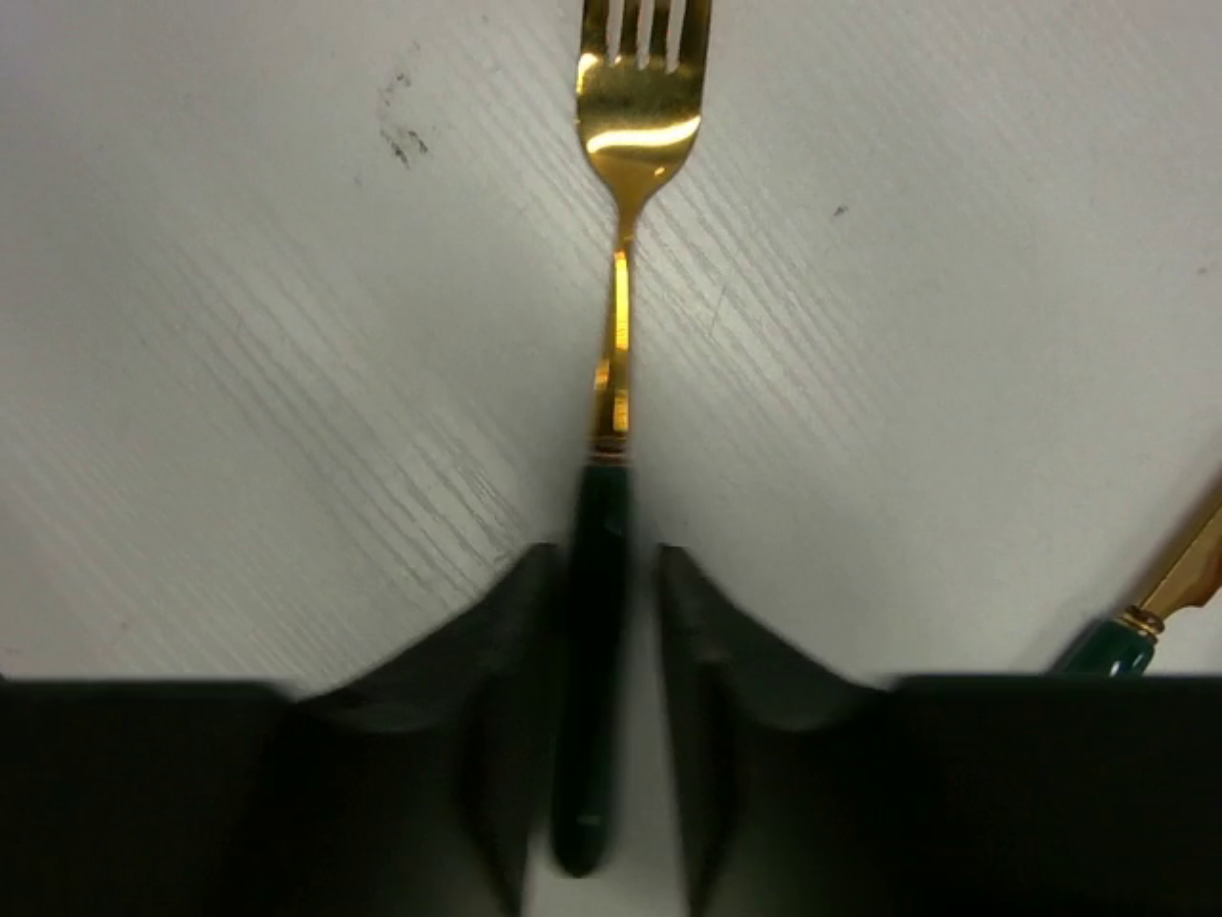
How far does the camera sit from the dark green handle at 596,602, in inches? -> about 6 in
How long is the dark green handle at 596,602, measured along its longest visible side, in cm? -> about 8 cm
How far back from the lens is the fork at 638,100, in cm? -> about 14 cm
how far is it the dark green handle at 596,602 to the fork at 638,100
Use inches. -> about 4 in
